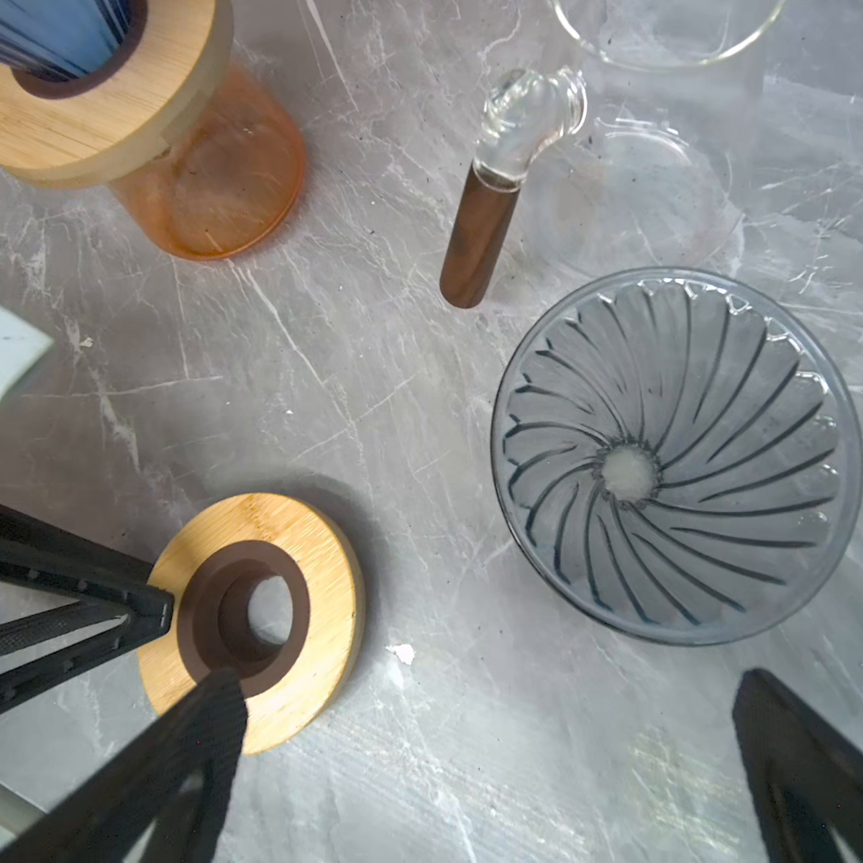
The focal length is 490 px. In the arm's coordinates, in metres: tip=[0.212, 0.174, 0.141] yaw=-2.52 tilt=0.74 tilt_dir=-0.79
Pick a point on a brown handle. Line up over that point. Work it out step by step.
Brown handle: at (486, 205)
Going straight down, the gripper lands at: (531, 614)
Offset right in the picture ~ -0.008 m
Offset up in the picture ~ 0.141 m
Picture right, in the arm's axes = (cos(yaw), sin(yaw)) = (cos(-2.52), sin(-2.52)) = (-0.813, -0.582)
Picture up, in the arm's axes = (-sin(yaw), cos(yaw)) = (0.582, -0.813)
Move = offset right * picture right + offset up * picture up = -0.008 * (-0.813, -0.582) + 0.141 * (0.582, -0.813) = (0.089, -0.110) m
Target = tip + move = (0.212, 0.174) + (0.089, -0.110) = (0.301, 0.064) m
Length of the move = sqrt(0.089**2 + (-0.110)**2) = 0.141 m
Lined up before the move (within 0.02 m)? 0.141 >= 0.02, so no
